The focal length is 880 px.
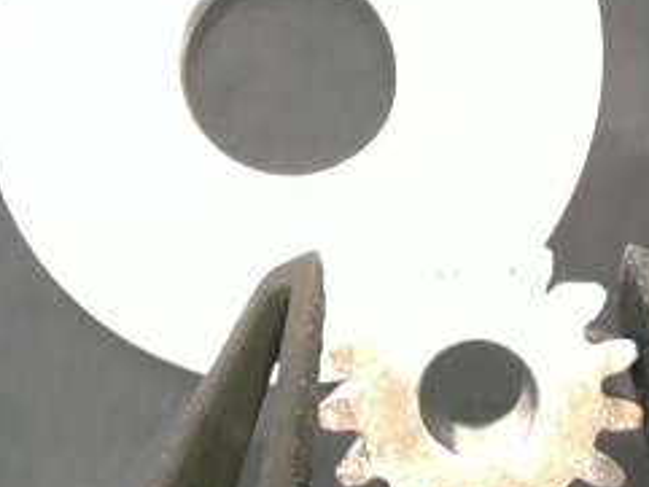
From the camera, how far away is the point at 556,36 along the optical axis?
0.640 ft

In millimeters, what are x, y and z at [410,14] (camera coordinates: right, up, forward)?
(20, 51, 198)

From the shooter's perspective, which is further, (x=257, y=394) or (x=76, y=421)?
(x=76, y=421)

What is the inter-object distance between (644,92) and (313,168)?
0.078 meters

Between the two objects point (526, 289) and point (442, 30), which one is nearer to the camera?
point (526, 289)

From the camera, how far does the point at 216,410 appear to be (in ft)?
0.302

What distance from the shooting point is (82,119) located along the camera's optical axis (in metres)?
0.207

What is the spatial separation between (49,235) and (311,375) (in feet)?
0.413

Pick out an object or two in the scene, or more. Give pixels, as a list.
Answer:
- planetary gear [480,410]

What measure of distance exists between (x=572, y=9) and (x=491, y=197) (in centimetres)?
4.5

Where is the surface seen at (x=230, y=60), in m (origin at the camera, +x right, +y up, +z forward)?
(-0.021, 0.042, 0.208)

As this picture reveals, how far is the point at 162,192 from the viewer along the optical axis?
0.204 m

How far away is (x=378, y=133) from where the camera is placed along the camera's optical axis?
20.3cm

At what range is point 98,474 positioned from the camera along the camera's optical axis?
0.211m

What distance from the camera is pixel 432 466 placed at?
10.5cm

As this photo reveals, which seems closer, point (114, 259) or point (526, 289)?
point (526, 289)

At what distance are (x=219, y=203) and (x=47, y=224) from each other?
41 millimetres

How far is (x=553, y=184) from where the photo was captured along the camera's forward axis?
195 millimetres
